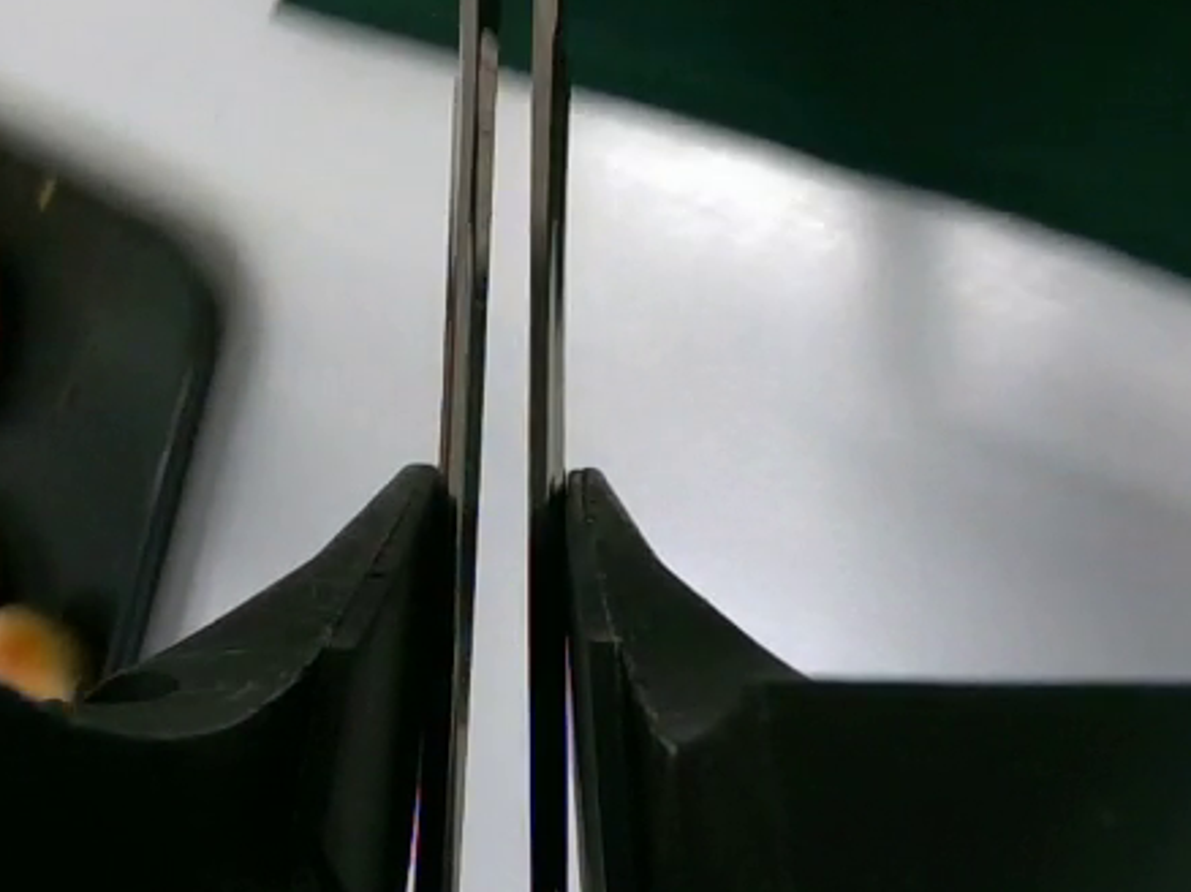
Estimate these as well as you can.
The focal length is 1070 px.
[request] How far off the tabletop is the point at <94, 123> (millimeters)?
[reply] 0 mm
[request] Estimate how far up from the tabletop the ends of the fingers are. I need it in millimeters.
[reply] 134 mm
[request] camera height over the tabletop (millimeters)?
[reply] 258 mm
